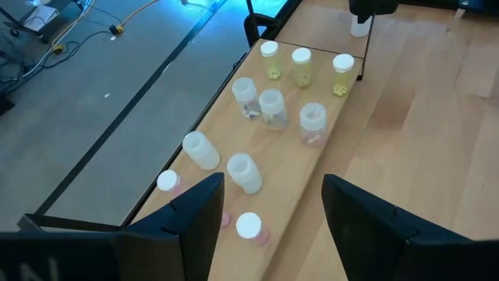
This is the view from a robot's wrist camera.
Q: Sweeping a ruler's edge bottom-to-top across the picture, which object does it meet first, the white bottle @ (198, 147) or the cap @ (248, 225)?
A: The cap.
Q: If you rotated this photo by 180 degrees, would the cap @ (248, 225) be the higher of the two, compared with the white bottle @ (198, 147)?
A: Yes.
